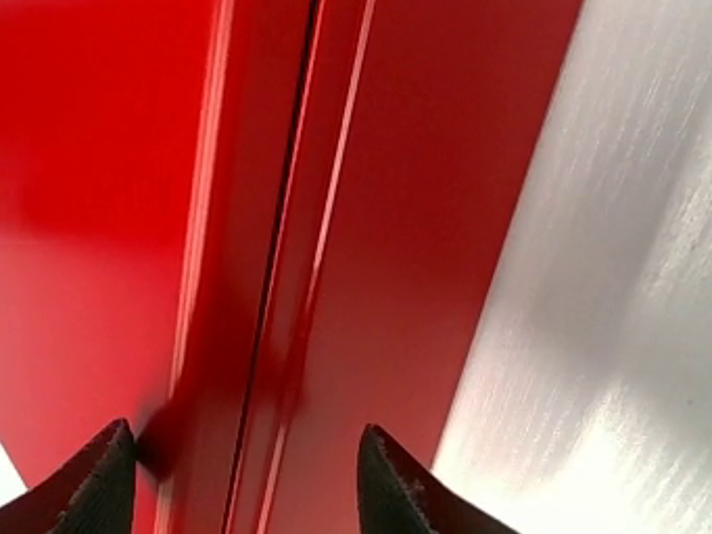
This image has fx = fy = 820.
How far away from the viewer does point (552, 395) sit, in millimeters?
~163 millimeters
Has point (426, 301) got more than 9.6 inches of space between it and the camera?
no
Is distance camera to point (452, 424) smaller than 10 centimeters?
no
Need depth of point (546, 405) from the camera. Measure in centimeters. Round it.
~16 centimeters
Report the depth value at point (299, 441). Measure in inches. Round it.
~6 inches
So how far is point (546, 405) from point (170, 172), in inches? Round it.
~4 inches
